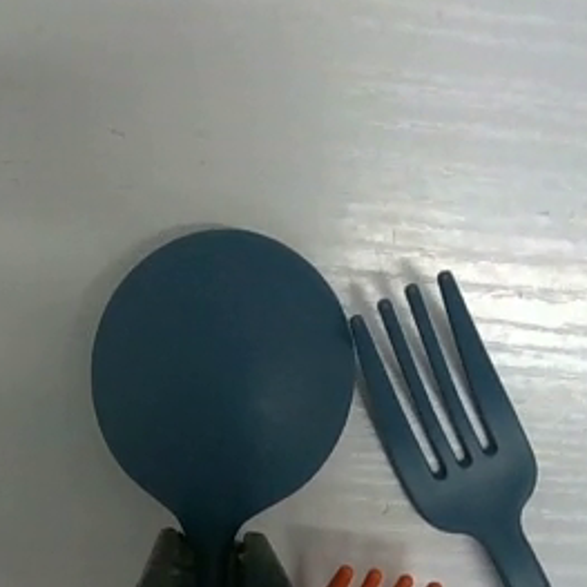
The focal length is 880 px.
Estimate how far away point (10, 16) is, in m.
0.14
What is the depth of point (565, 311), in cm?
14.9
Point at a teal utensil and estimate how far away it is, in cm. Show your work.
Location: (474, 492)
Opposite edges: (434, 525), (534, 479)
Span in the image = √((534 - 434)² + (525 - 479)²) = 110 px
Actual span ≈ 1.9 cm
Distance = focal length · actual span / span in the image = 880 · 1.9 / 110 = 15.2 cm
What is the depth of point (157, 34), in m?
0.14
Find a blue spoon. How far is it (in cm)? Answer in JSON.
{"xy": [222, 362], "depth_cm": 13.0}
